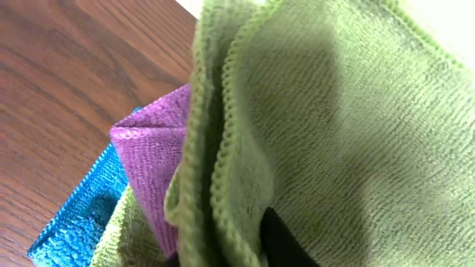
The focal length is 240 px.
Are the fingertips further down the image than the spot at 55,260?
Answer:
no
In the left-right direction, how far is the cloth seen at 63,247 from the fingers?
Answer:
7.8 cm left
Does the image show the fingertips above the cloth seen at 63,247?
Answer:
yes
